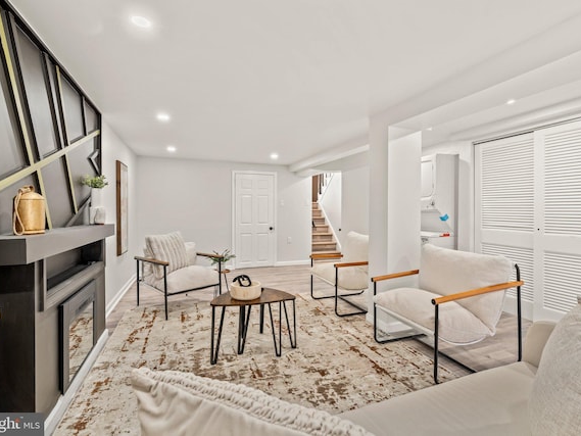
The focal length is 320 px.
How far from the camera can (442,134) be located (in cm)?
402

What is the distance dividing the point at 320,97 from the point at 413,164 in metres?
1.21

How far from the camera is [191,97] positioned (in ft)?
9.74

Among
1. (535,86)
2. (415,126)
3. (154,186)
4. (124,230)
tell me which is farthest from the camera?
(154,186)

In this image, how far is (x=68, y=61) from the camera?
229 cm

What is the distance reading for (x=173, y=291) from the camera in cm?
363

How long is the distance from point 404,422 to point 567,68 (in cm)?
212

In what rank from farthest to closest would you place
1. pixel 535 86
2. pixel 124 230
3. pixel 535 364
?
pixel 124 230, pixel 535 86, pixel 535 364

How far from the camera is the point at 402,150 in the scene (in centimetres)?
321

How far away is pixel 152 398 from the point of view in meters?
0.51

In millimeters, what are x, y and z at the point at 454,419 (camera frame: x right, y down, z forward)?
(617, 754, 1166)

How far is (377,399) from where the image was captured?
203 centimetres

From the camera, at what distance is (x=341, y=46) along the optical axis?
6.57ft

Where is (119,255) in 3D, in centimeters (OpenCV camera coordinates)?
(-233, 52, 440)

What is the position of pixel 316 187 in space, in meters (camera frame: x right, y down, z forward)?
(0.85, -1.00, 10.33)

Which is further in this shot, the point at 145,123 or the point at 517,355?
the point at 145,123

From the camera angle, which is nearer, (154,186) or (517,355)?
(517,355)

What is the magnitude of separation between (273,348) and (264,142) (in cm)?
311

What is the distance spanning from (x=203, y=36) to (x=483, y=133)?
338 centimetres

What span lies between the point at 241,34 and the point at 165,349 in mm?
2557

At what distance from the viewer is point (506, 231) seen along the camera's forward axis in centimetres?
365

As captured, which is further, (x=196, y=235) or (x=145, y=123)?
(x=196, y=235)

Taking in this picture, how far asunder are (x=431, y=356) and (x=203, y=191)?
205 inches
